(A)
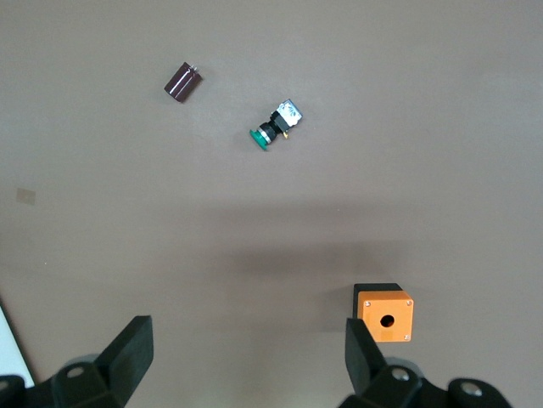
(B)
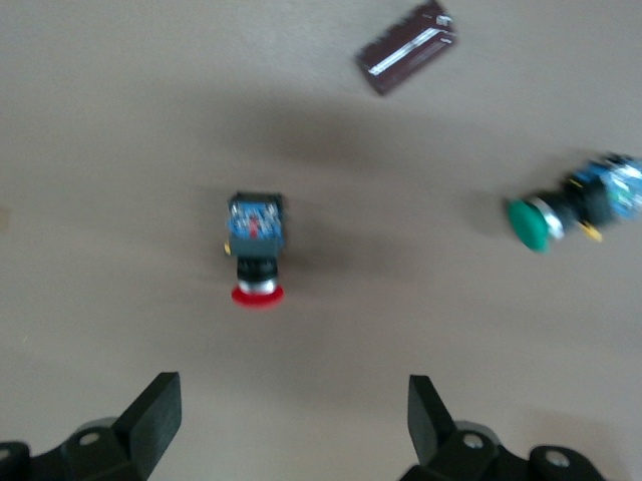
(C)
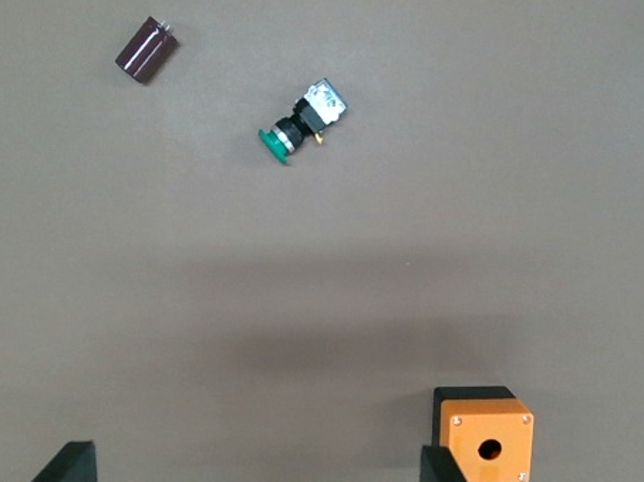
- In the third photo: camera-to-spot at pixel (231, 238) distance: 530 mm
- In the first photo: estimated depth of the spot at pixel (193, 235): 546 mm
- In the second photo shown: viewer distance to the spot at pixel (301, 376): 342 mm
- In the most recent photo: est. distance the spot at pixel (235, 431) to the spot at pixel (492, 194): 352 mm
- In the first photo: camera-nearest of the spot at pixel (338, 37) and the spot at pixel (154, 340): the spot at pixel (338, 37)
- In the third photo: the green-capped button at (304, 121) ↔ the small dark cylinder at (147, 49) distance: 152 mm
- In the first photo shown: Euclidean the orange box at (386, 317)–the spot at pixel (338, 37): 437 mm
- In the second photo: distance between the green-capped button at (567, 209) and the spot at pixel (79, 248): 352 mm
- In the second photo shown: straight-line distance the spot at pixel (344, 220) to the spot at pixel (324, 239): 21 mm
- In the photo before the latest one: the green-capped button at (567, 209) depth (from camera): 251 mm
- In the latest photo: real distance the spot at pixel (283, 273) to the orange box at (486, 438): 244 mm
